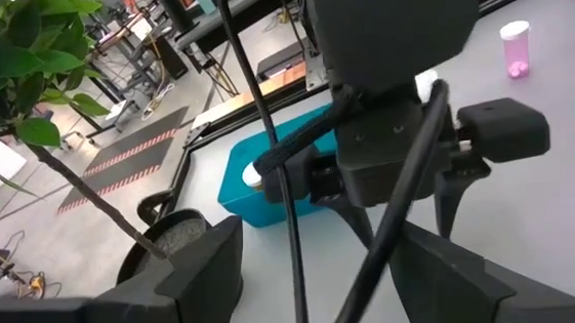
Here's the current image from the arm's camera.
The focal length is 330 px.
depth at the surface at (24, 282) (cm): 257
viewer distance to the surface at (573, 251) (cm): 25
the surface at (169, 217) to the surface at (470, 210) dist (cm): 33
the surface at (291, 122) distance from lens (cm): 47
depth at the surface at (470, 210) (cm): 32
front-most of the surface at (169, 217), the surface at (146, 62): surface at (169, 217)
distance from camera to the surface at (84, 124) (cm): 483
